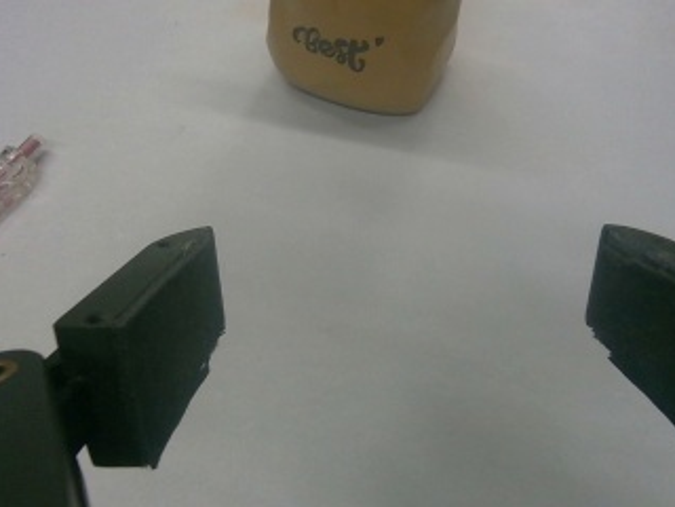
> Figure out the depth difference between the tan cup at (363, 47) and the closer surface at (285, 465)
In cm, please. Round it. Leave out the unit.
5
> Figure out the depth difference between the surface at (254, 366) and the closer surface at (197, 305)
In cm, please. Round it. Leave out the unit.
6
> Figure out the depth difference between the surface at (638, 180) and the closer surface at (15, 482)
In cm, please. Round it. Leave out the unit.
13
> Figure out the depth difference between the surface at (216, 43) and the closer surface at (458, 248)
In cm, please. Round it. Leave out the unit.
7
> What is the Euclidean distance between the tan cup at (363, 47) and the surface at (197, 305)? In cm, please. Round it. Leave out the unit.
13
